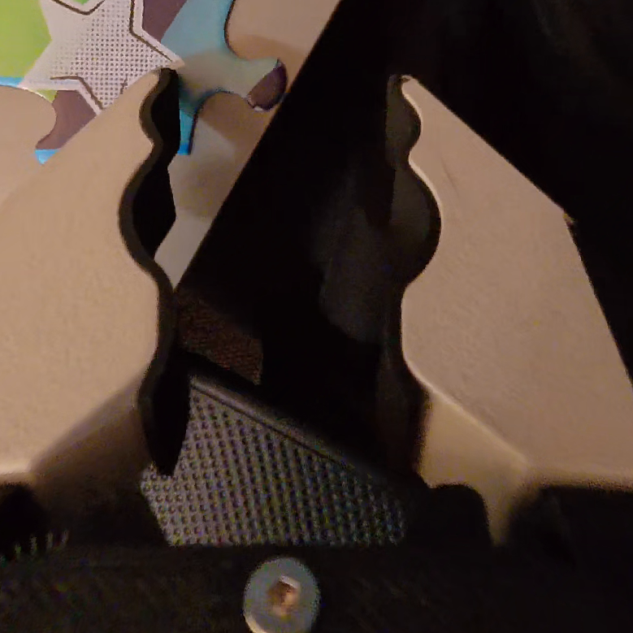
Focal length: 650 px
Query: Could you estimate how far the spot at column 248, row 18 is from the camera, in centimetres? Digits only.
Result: 14.2
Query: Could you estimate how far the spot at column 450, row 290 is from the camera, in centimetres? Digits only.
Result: 8.5
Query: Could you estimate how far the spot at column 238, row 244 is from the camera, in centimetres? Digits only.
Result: 17.5
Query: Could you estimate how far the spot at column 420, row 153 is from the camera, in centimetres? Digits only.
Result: 10.6
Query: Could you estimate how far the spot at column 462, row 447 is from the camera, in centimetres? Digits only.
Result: 7.4
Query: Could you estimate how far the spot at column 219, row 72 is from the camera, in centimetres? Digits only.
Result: 14.4
